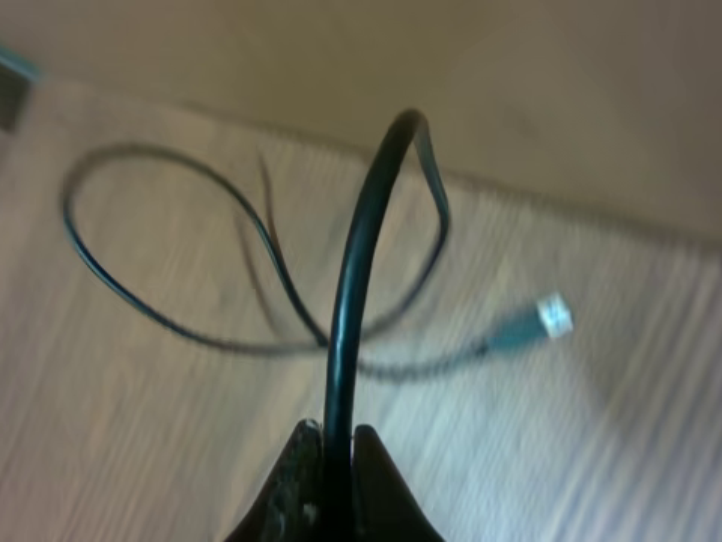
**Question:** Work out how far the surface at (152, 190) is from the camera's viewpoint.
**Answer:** about 36.9 centimetres

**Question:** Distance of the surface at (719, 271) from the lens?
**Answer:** about 21.5 centimetres

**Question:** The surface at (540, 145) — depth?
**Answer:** about 18.6 centimetres

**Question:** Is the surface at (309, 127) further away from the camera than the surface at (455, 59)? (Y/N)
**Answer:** Y

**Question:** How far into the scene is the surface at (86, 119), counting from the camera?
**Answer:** about 42.0 centimetres

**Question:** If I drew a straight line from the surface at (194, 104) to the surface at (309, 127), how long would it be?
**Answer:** about 10.7 centimetres

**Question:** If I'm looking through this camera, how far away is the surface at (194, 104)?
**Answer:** about 34.1 centimetres

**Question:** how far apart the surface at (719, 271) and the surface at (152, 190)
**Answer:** about 35.7 centimetres

